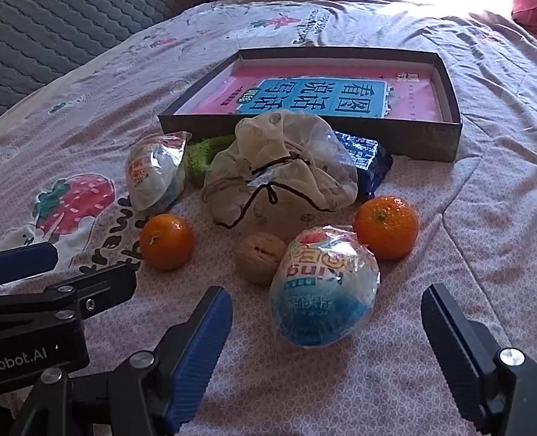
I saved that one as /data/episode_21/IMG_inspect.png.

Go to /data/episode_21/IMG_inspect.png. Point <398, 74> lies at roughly 15.6 in from the camera.
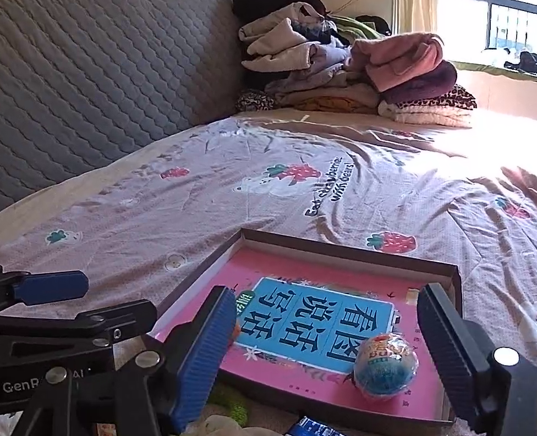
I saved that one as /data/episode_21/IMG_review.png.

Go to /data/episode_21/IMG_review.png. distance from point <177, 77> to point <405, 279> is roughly 40.5 in
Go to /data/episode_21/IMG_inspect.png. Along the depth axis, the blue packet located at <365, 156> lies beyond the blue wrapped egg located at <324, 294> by 3.7 in.
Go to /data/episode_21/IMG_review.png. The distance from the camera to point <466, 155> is 28.8 in.
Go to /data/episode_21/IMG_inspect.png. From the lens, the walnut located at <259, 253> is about 7.6 in away.
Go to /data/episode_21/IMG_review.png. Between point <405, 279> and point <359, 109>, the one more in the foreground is point <405, 279>.
